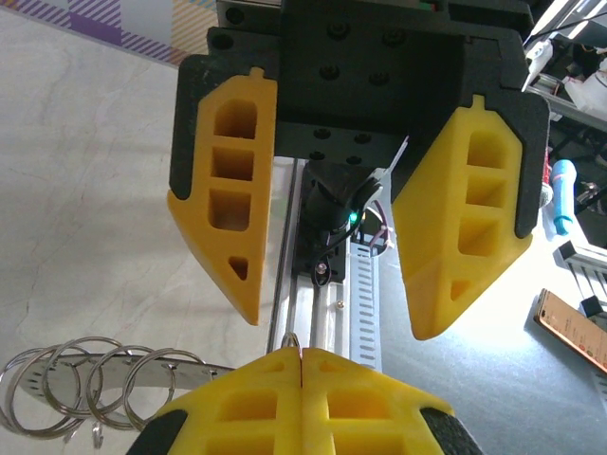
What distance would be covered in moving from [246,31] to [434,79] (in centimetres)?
6.1

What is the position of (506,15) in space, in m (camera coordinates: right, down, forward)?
(0.063, -0.064, 0.111)

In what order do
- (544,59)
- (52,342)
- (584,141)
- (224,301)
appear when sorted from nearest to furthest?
(52,342) → (224,301) → (544,59) → (584,141)

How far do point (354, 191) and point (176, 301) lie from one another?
0.230 m

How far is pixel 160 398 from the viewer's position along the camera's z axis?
0.345m

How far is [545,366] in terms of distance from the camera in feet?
1.669

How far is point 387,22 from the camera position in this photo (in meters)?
0.103

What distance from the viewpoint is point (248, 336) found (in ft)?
1.329

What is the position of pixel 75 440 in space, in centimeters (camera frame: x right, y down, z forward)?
(-18.6, 17.7, 30.7)

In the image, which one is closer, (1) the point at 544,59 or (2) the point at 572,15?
(2) the point at 572,15

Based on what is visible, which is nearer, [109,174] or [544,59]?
[109,174]

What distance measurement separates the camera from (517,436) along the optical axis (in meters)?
0.435

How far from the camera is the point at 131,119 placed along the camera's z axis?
532 mm

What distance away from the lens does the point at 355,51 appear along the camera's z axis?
0.111 meters

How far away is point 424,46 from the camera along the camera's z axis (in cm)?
10.8

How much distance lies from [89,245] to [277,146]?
342mm

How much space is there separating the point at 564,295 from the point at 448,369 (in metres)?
0.301
